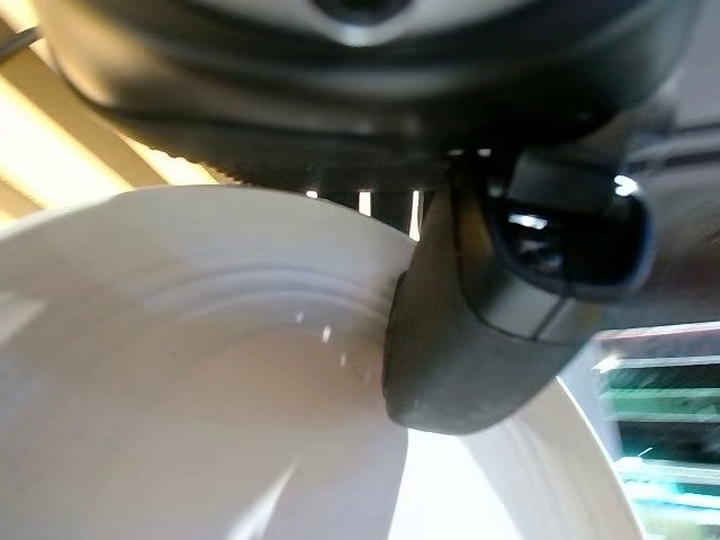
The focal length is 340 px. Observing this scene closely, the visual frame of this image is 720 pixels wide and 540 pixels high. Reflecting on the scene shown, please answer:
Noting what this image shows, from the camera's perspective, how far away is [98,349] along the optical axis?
0.062m

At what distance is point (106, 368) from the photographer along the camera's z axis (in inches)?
2.53

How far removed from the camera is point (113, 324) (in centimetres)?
6.2

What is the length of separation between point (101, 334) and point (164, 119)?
0.130ft

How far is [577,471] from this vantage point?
8.1cm

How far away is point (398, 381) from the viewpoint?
6.2cm

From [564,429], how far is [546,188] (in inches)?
2.59

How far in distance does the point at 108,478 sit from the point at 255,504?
3.6cm

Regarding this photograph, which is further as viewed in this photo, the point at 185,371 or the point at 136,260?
the point at 185,371

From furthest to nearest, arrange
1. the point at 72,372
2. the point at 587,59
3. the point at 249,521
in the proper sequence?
the point at 249,521, the point at 72,372, the point at 587,59

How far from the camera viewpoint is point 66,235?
0.053m

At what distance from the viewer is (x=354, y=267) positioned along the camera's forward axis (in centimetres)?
7.5

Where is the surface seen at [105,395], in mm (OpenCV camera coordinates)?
(-54, 22, 68)

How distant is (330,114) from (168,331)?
0.179ft

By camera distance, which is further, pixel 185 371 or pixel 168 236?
pixel 185 371

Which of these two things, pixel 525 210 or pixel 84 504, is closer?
pixel 525 210

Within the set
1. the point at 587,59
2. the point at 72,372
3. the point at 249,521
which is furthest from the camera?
the point at 249,521

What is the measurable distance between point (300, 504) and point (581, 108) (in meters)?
0.105

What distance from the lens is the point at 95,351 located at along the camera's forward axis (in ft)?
0.203

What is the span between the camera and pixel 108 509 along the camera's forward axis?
8.1cm

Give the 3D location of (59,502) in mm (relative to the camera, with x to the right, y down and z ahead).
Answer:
(-61, 42, 65)

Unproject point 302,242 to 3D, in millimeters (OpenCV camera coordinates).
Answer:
(-15, -9, 70)
